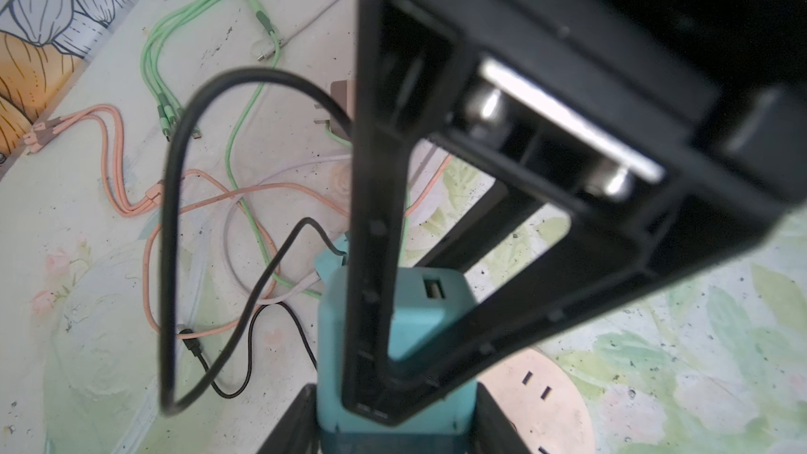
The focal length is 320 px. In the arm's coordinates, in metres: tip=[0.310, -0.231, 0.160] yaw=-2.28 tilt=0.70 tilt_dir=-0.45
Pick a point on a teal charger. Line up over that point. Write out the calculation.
Teal charger: at (424, 328)
Where the gripper would land: (391, 406)
Gap right in the picture ≈ 0.012 m
Gap up in the picture ≈ 0.022 m
Picture right, in the arm's axes = (cos(yaw), sin(yaw)) = (cos(-2.28), sin(-2.28)) = (-0.651, -0.759)
Picture up, in the arm's axes = (-sin(yaw), cos(yaw)) = (0.759, -0.651)
Move = gap right × picture right + gap up × picture up = 0.012 × (-0.651, -0.759) + 0.022 × (0.759, -0.651) = (0.009, -0.023) m
Goal = tip + move = (0.310, -0.231) + (0.009, -0.023) = (0.319, -0.254) m
Length of the move = √(0.009² + (-0.023)²) = 0.025 m
Lined up to begin with (within 0.02 m)? 0.025 ≥ 0.02, so no
